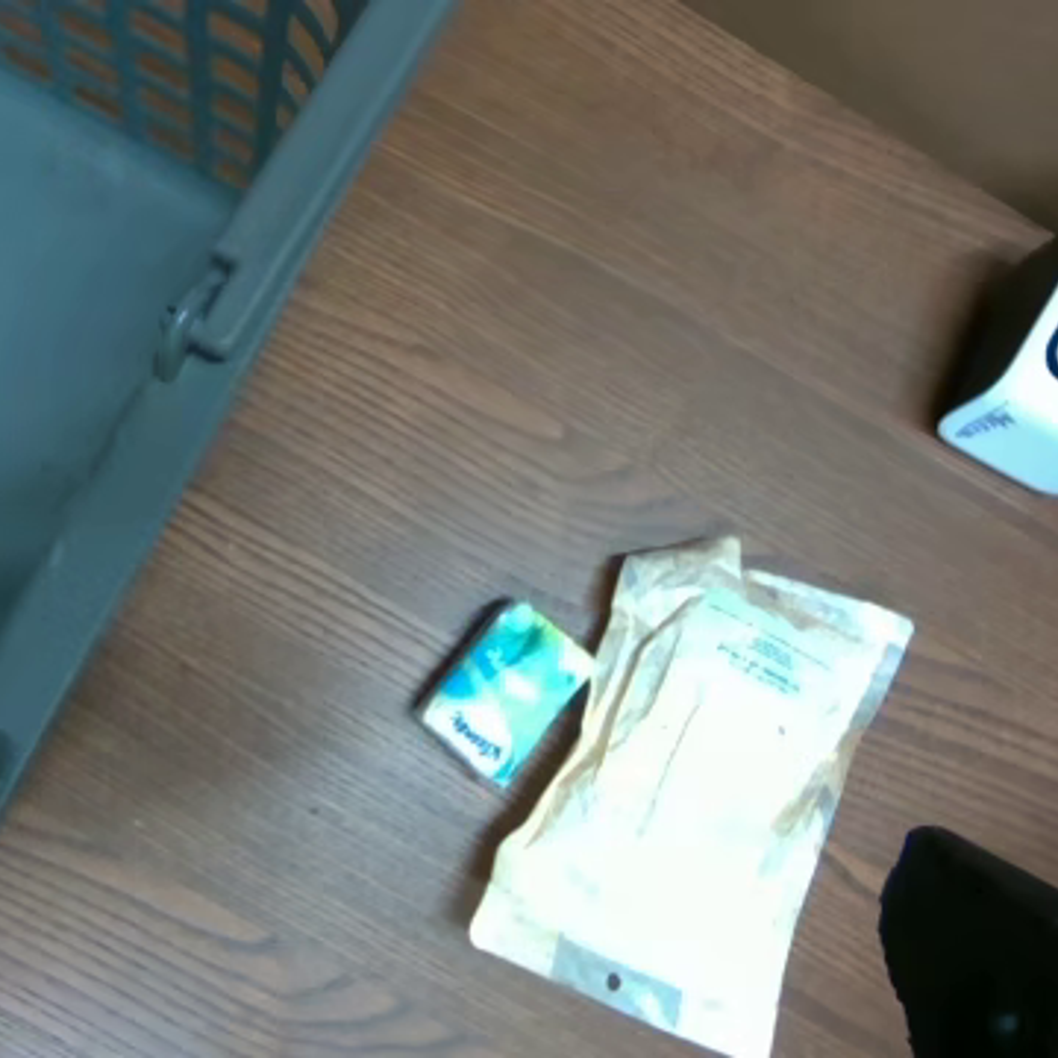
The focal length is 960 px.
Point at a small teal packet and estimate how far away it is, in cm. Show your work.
Pixel: (518, 674)
Opposite edges: (458, 753), (554, 626)
Apparent span = √((554 - 458)² + (753 - 626)²) = 159 px
Real span ≈ 7.3 cm
Depth = focal length × real span / apparent span = 960 × 7.3 / 159 = 44.1 cm
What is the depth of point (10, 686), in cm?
17.8
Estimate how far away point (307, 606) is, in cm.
46.0
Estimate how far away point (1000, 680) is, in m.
0.507
